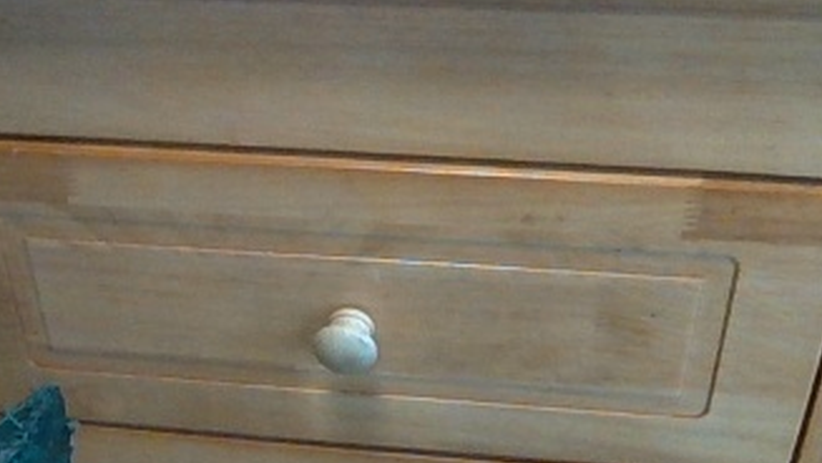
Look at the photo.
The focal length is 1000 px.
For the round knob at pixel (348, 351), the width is 26 millimetres.
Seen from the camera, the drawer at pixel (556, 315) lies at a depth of 393 millimetres.
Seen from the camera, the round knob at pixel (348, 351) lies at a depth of 397 millimetres.
